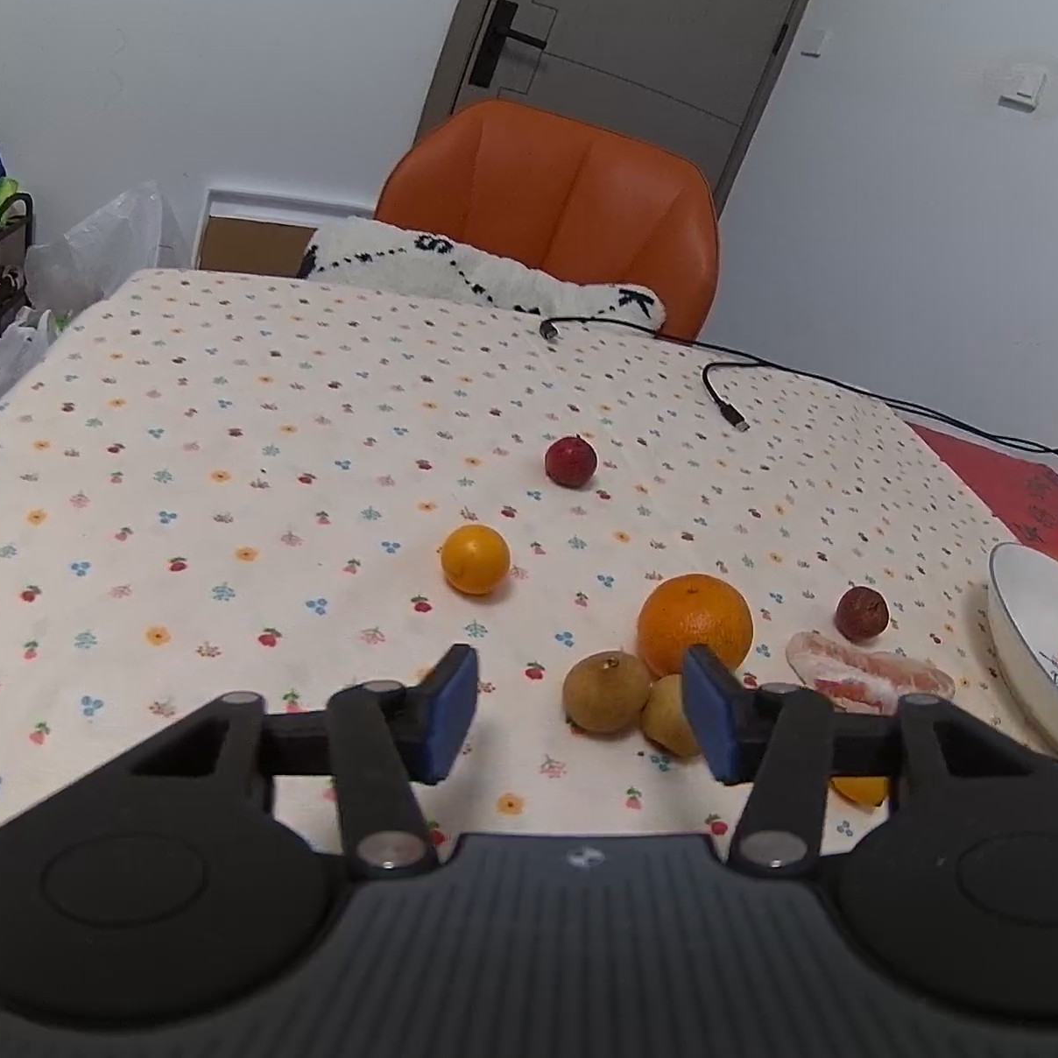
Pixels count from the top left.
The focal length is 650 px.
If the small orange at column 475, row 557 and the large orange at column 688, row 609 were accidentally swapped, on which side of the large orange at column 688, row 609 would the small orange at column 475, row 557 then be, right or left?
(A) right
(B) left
A
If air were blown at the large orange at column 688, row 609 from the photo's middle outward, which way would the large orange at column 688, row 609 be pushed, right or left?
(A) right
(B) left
A
